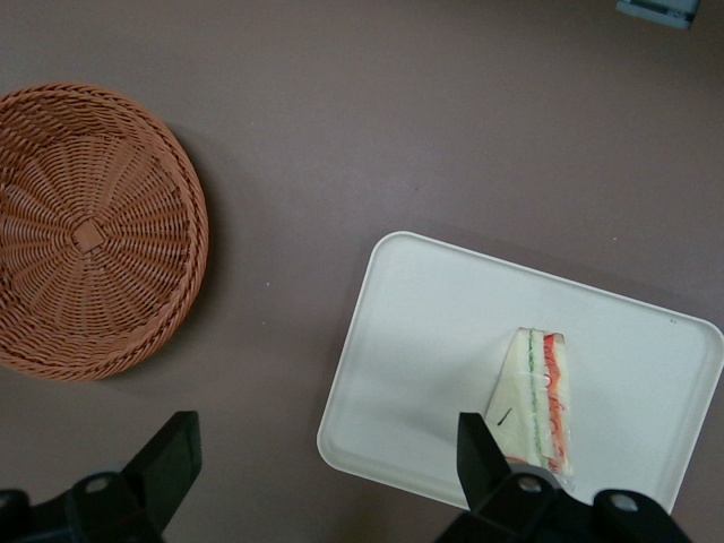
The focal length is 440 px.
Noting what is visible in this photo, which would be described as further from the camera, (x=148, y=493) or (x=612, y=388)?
(x=612, y=388)

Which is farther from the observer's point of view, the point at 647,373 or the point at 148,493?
the point at 647,373

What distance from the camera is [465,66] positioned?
17.94 inches

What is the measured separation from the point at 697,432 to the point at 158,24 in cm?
70.6

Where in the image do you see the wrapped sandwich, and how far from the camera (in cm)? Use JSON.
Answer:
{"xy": [534, 398], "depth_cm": 40.4}

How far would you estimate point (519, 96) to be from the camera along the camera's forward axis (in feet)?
1.491

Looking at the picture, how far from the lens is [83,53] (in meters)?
0.474

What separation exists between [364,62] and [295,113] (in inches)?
3.55

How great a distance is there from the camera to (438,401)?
47.1 centimetres

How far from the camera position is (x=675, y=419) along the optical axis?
453 mm

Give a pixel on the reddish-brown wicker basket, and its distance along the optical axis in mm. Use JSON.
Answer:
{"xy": [85, 231], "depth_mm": 471}

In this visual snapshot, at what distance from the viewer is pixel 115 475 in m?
0.107

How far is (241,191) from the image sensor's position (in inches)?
18.58

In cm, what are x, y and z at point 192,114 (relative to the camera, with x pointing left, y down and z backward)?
(18.6, -17.5, -47.1)

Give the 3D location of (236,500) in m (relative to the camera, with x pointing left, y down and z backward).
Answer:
(0.144, 0.250, -0.489)

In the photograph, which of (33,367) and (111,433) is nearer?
(33,367)

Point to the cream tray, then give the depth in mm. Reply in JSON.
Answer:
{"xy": [430, 339], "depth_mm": 468}

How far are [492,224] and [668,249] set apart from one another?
18.3 cm

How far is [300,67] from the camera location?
0.464 metres

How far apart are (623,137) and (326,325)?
14.46 inches
